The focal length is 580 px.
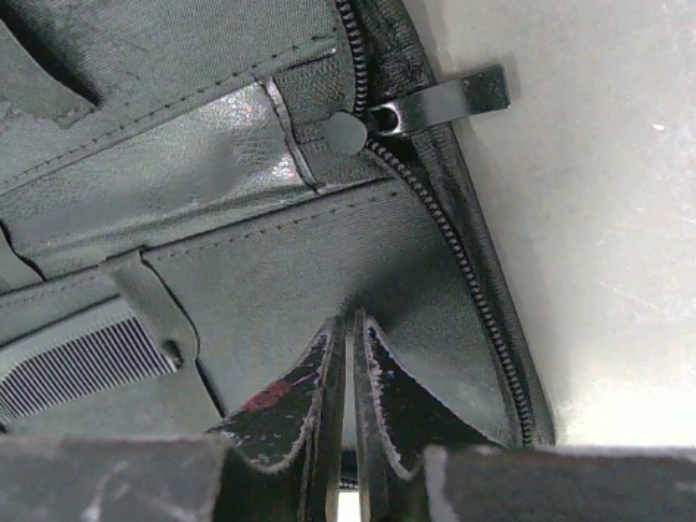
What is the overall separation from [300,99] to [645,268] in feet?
0.272

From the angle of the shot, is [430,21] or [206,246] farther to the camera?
[206,246]

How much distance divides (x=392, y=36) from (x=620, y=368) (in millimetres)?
91

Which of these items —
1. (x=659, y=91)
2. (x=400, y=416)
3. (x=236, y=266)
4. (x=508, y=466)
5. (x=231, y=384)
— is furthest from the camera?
(x=231, y=384)

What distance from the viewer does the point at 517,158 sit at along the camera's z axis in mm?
122

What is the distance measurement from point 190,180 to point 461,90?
0.242ft

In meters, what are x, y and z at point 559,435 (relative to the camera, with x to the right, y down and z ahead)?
(0.055, 0.045, 0.148)

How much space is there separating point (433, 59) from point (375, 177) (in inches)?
1.09

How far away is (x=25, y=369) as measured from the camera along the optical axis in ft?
0.700

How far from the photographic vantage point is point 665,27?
0.332 ft

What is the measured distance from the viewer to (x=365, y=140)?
121mm

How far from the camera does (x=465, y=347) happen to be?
13.9cm

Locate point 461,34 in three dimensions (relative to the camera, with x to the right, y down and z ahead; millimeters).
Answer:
(23, -46, 116)

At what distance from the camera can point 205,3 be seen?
122mm

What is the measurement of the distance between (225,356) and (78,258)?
0.188 feet

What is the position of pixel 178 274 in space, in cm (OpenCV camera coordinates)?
(-4.9, 0.4, 16.7)

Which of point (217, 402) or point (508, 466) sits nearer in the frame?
point (508, 466)

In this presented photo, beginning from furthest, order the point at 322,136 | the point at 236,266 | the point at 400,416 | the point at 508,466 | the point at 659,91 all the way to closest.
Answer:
the point at 236,266
the point at 322,136
the point at 659,91
the point at 400,416
the point at 508,466

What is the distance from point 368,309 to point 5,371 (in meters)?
0.154

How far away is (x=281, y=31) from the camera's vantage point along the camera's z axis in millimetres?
120

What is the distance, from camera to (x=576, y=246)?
12.5cm

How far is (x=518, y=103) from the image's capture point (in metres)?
0.117
